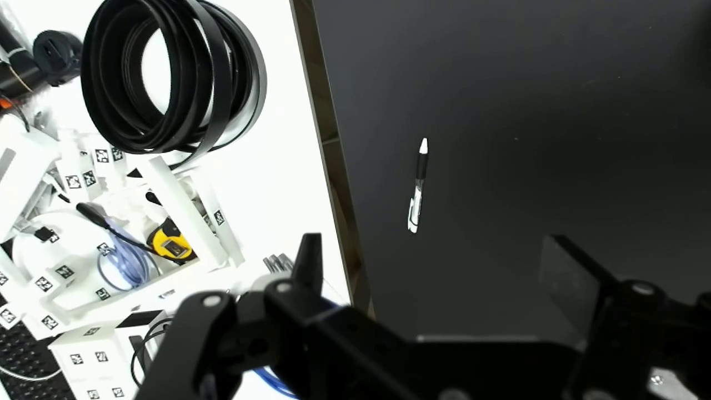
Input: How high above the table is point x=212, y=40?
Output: Approx. 0.034 meters.
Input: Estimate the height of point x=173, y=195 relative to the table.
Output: Approx. 0.043 meters.
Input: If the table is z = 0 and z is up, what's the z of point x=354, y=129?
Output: Approx. 0.000 meters.
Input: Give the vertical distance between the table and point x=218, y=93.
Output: Approx. 0.044 meters.
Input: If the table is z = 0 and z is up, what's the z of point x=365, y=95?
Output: Approx. 0.000 meters.
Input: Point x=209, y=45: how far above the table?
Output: Approx. 0.040 meters.
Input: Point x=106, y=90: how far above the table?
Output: Approx. 0.023 meters.
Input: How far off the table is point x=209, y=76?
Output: Approx. 0.045 meters.
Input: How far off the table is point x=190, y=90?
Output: Approx. 0.060 meters.
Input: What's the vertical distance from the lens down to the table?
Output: Approx. 0.527 meters.
